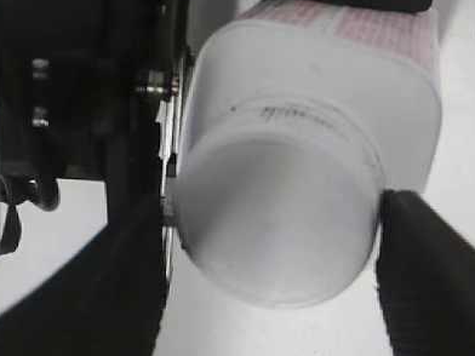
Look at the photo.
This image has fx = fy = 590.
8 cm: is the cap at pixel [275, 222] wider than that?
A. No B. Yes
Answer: A
